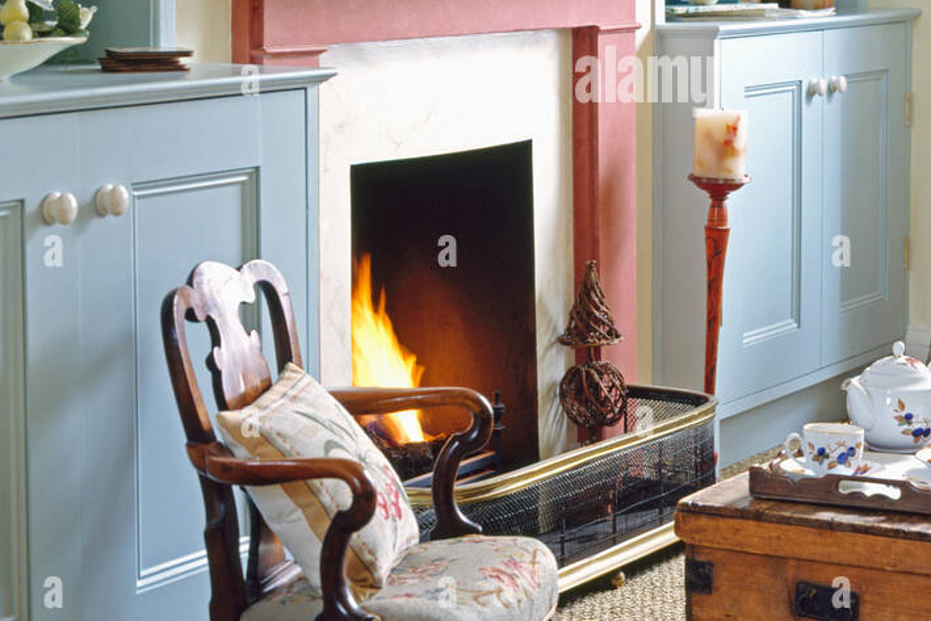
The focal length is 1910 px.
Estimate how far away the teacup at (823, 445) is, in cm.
287.1
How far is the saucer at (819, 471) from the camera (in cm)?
283.4
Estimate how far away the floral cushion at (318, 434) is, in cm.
241.0
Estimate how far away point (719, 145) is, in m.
3.865
